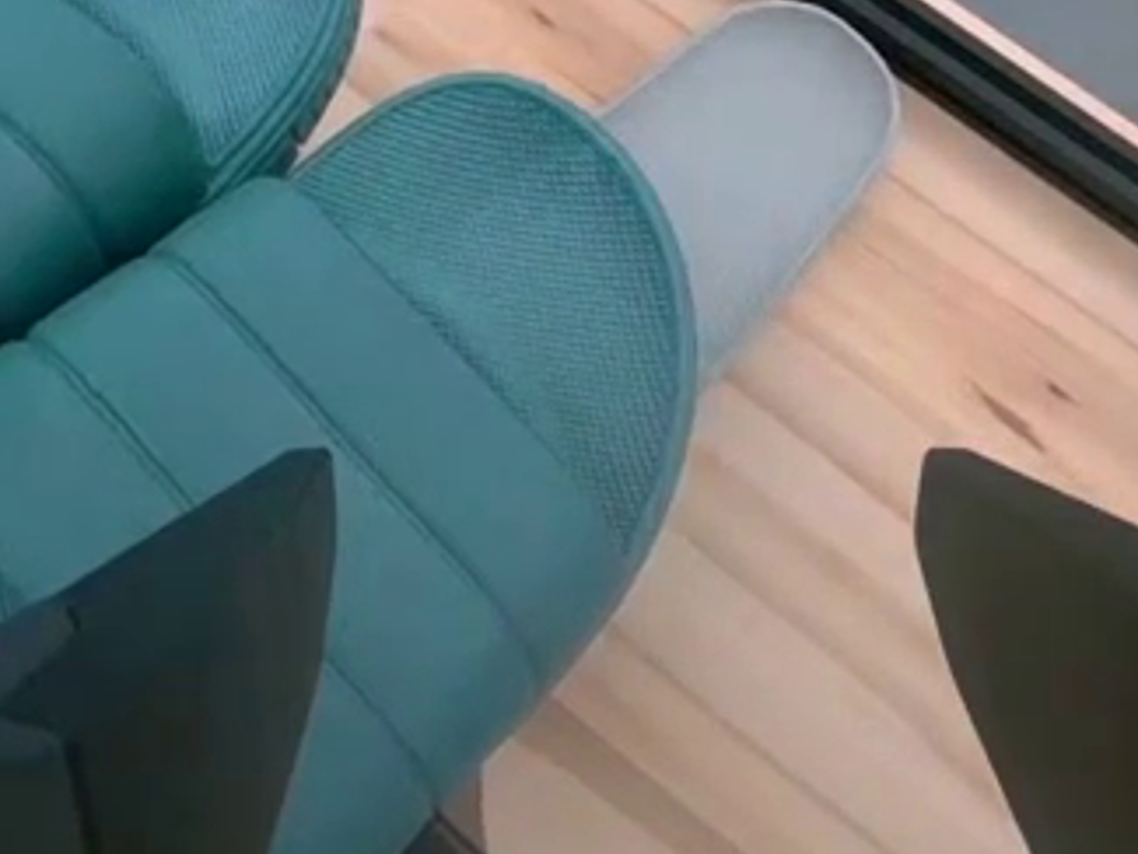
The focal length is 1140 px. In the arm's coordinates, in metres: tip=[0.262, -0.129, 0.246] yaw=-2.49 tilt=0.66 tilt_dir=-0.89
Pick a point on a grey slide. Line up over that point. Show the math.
Grey slide: pixel (751, 127)
Where the gripper would land: (614, 551)
Gap right in the picture ≈ 0.054 m
Gap up in the picture ≈ 0.152 m
Picture right, in the arm's axes = (cos(yaw), sin(yaw)) = (cos(-2.49), sin(-2.49)) = (-0.795, -0.606)
Picture up, in the arm's axes = (-sin(yaw), cos(yaw)) = (0.606, -0.795)
Move = gap right × picture right + gap up × picture up = 0.054 × (-0.795, -0.606) + 0.152 × (0.606, -0.795) = (0.049, -0.154) m
New position = tip + move = (0.262, -0.129) + (0.049, -0.154) = (0.311, -0.283) m
Distance to move = √(0.049² + (-0.154)²) = 0.162 m
Lined up to begin with (within 0.02 m)? 0.162 ≥ 0.02, so no
